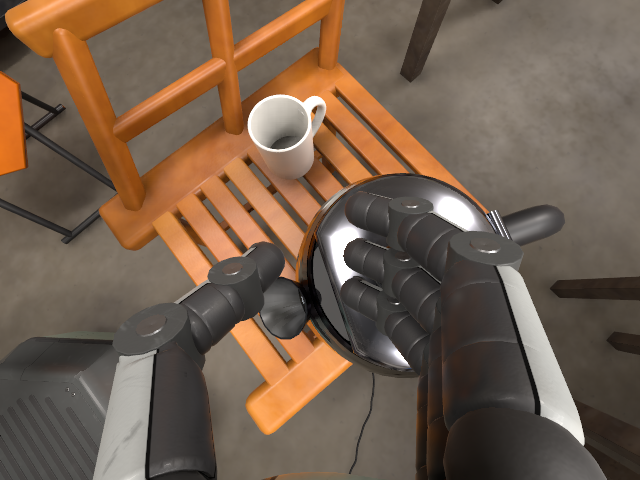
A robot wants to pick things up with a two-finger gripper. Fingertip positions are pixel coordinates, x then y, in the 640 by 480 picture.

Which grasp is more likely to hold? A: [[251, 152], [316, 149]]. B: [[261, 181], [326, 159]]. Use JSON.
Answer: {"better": "A", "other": "slips"}

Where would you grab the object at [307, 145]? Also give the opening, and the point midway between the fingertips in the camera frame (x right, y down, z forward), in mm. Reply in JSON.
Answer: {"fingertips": [[251, 146], [315, 126]], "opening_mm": 90, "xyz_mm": [-49, -140, 377]}

